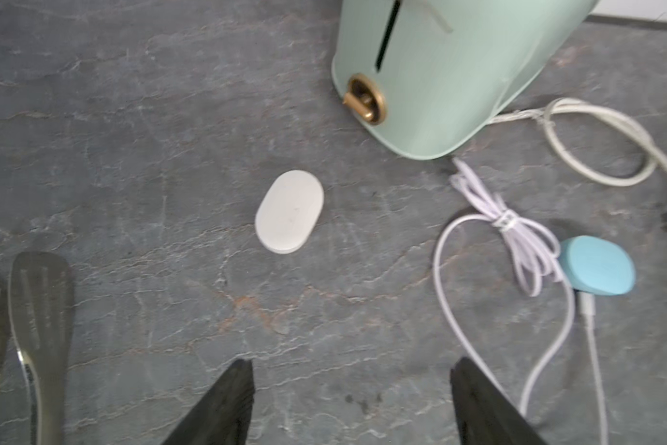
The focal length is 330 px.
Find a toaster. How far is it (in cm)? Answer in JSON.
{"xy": [467, 42], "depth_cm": 17.1}
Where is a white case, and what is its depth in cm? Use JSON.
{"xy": [289, 211], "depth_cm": 23.6}
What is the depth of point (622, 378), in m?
0.261
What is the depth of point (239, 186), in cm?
26.2
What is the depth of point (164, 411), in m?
0.208
